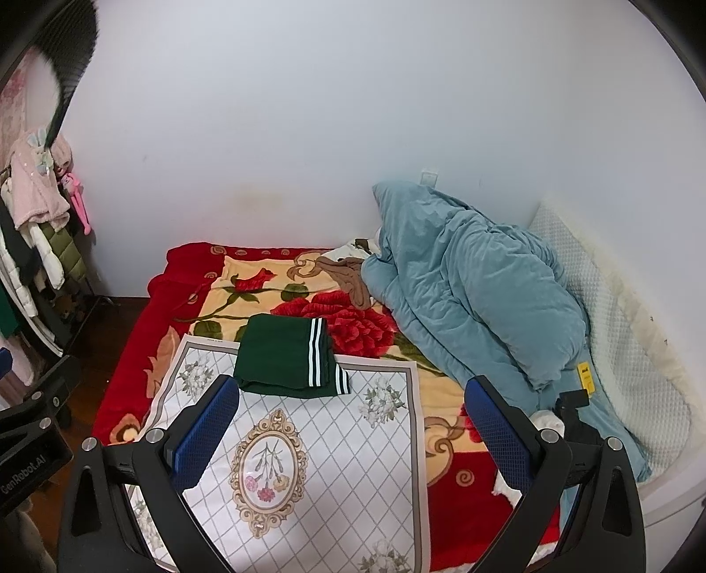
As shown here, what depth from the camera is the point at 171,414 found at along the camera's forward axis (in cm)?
72.7

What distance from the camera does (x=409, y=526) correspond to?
1.721ft
